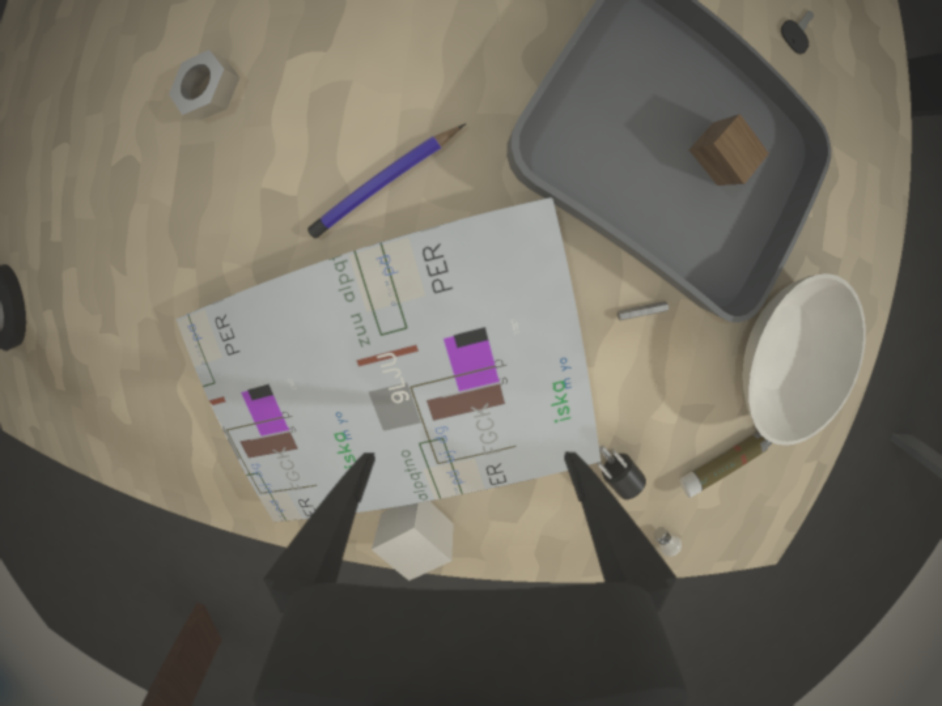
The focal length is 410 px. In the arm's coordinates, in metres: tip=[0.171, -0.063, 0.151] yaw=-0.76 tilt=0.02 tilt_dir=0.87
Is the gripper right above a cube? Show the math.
Cube: at (729, 151)
Spot straight below the gripper: (469, 406)
Error right in the image ≈ 0.144 m
Error up in the image ≈ 0.153 m
Image right, in the arm's axes = (cos(yaw), sin(yaw)) = (cos(-0.76), sin(-0.76)) = (0.725, -0.689)
Image up, in the arm's axes = (-sin(yaw), cos(yaw)) = (0.689, 0.725)
Move = error right × image right + error up × image up = 0.144 × (0.725, -0.689) + 0.153 × (0.689, 0.725) = (0.210, 0.012) m
Goal = tip + move = (0.171, -0.063) + (0.210, 0.012) = (0.381, -0.051) m
Length of the move = √(0.210² + 0.012²) = 0.210 m
Lined up (within 0.02 m)? 0.210 ≥ 0.02, so no
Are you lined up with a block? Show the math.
Block: at (414, 539)
Spot straight below the gripper: (469, 406)
Error right in the image ≈ -0.036 m
Error up in the image ≈ -0.091 m
Image right, in the arm's axes = (cos(yaw), sin(yaw)) = (cos(-0.76), sin(-0.76)) = (0.725, -0.689)
Image up, in the arm's axes = (-sin(yaw), cos(yaw)) = (0.689, 0.725)
Move = error right × image right + error up × image up = -0.036 × (0.725, -0.689) + (-0.091) × (0.689, 0.725) = (-0.089, -0.041) m
Goal = tip + move = (0.171, -0.063) + (-0.089, -0.041) = (0.082, -0.104) m
Length of the move = √((-0.089)² + (-0.041)²) = 0.098 m
Lined up (within 0.02 m)? 0.098 ≥ 0.02, so no
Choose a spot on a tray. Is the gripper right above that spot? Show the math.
Tray: at (645, 135)
Spot straight below the gripper: (469, 406)
Error right in the image ≈ 0.103 m
Error up in the image ≈ 0.160 m
Image right, in the arm's axes = (cos(yaw), sin(yaw)) = (cos(-0.76), sin(-0.76)) = (0.725, -0.689)
Image up, in the arm's axes = (-sin(yaw), cos(yaw)) = (0.689, 0.725)
Move = error right × image right + error up × image up = 0.103 × (0.725, -0.689) + 0.160 × (0.689, 0.725) = (0.185, 0.045) m
Goal = tip + move = (0.171, -0.063) + (0.185, 0.045) = (0.356, -0.018) m
Length of the move = √(0.185² + 0.045²) = 0.190 m
Lined up (within 0.02 m)? 0.190 ≥ 0.02, so no
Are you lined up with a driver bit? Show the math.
Driver bit: at (643, 310)
Spot straight below the gripper: (469, 406)
Error right in the image ≈ 0.105 m
Error up in the image ≈ 0.053 m
Image right, in the arm's axes = (cos(yaw), sin(yaw)) = (cos(-0.76), sin(-0.76)) = (0.725, -0.689)
Image up, in the arm's axes = (-sin(yaw), cos(yaw)) = (0.689, 0.725)
Move = error right × image right + error up × image up = 0.105 × (0.725, -0.689) + 0.053 × (0.689, 0.725) = (0.113, -0.034) m
Goal = tip + move = (0.171, -0.063) + (0.113, -0.034) = (0.284, -0.097) m
Length of the move = √(0.113² + (-0.034)²) = 0.118 m
Lined up (within 0.02 m)? 0.118 ≥ 0.02, so no
